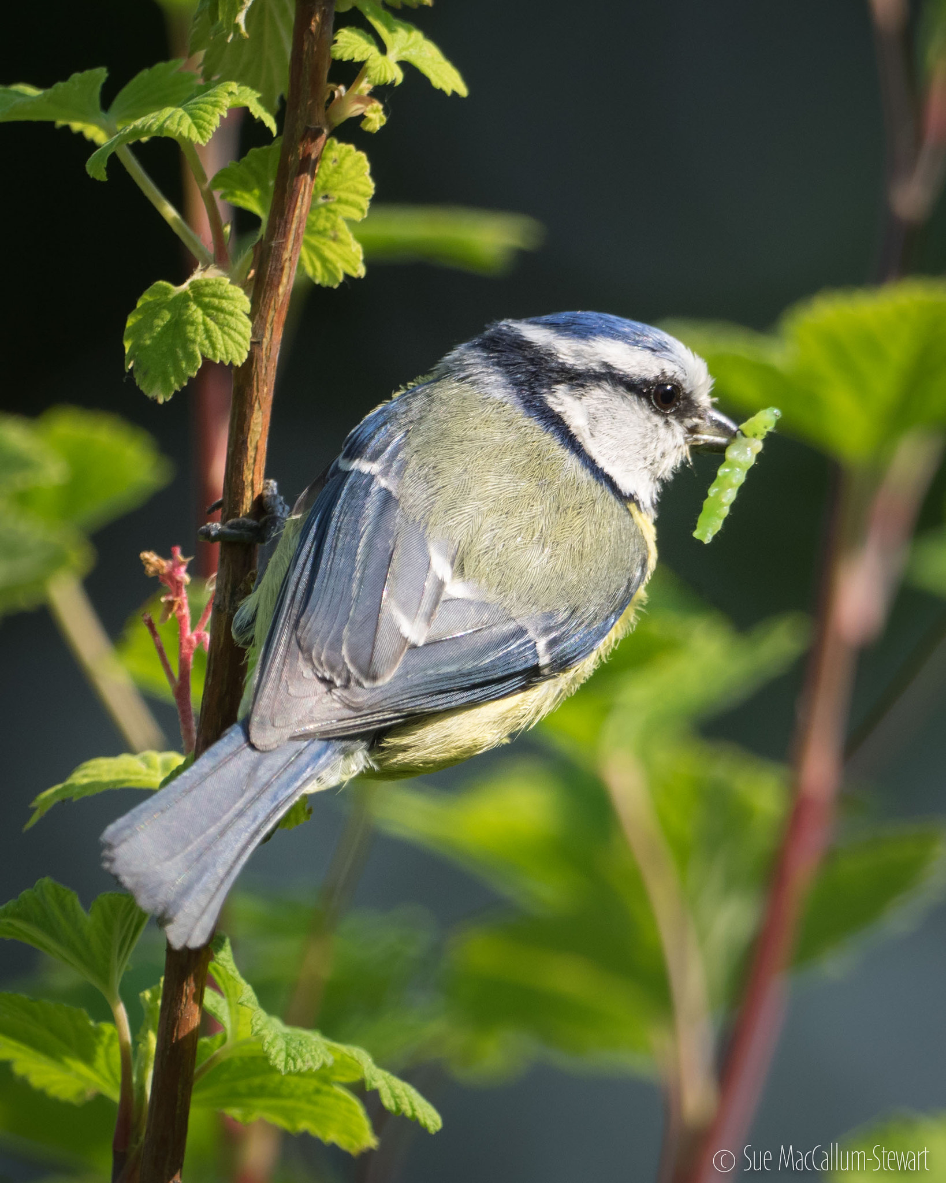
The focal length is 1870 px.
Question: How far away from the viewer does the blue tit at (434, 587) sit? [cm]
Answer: Around 24.8 cm

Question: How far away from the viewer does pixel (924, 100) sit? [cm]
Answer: Around 33.1 cm

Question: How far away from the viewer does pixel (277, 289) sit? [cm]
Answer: Around 20.3 cm

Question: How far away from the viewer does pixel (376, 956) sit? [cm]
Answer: Around 32.1 cm

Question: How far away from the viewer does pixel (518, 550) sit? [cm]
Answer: Around 25.8 cm

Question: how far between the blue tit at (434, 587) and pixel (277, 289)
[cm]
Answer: Around 5.7 cm

